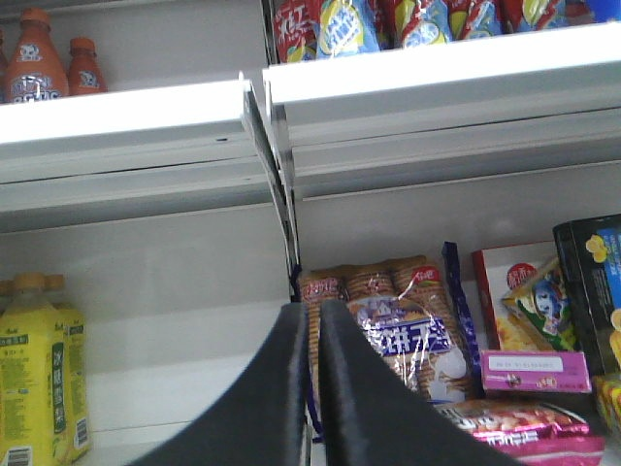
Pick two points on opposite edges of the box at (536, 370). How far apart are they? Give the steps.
Real size ≈ 3.3 cm
Opposite edges: (536, 351), (536, 390)
Apparent size = 390 - 351 = 39 px
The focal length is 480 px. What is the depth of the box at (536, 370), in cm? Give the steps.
Distance = focal length * real size / apparent size = 480 * 3.3 / 39 = 40.6 cm
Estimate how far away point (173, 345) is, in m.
0.619
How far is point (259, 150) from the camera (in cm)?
33.6
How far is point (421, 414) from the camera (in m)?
0.071
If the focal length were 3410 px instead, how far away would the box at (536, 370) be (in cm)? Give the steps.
Distance = focal length * real size / apparent size = 3410 * 3.3 / 39 = 288.5 cm
